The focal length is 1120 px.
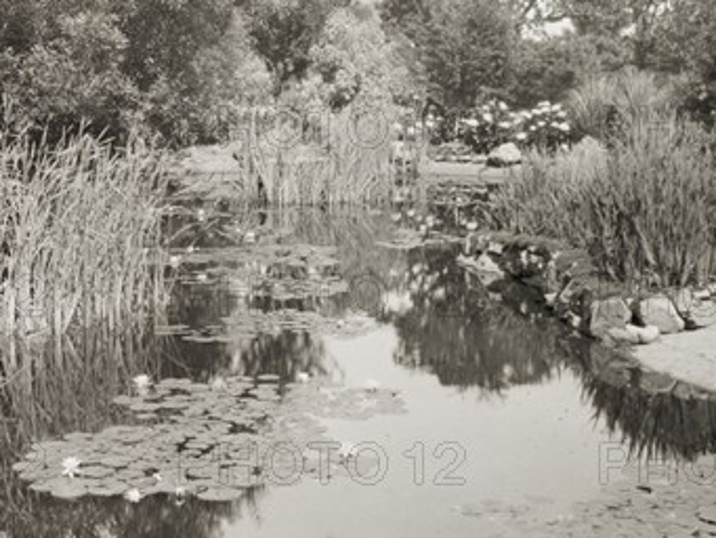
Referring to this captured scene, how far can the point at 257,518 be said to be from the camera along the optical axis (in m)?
4.80

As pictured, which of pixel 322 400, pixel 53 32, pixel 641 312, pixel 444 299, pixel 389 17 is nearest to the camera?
pixel 322 400

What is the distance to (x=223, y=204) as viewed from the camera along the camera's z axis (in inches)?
647

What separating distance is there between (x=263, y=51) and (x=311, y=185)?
12.6m

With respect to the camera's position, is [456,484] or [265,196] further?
[265,196]

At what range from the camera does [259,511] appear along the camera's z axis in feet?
16.0

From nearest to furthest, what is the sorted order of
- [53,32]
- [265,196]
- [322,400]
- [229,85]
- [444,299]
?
[322,400] → [444,299] → [53,32] → [265,196] → [229,85]

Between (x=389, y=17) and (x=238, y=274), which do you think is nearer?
(x=238, y=274)

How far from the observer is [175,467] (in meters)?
5.27

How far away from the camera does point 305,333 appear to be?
837 centimetres

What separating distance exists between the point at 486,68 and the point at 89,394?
19.1 m

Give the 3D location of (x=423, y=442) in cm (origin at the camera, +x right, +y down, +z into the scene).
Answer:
(34, 91, 593)

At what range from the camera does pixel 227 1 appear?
56.5 ft

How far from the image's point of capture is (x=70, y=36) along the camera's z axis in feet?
41.9

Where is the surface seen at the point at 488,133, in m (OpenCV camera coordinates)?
(2.69, -2.80, 22.93)

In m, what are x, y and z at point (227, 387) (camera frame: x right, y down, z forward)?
(-0.77, 0.70, 6.72)

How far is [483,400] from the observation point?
6.83m

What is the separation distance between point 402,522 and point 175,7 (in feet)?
38.2

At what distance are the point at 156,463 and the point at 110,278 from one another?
319 centimetres

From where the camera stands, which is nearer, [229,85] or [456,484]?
[456,484]

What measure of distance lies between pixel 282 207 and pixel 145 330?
7.80 meters

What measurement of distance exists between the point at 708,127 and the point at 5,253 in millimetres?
10337

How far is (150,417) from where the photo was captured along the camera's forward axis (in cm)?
612
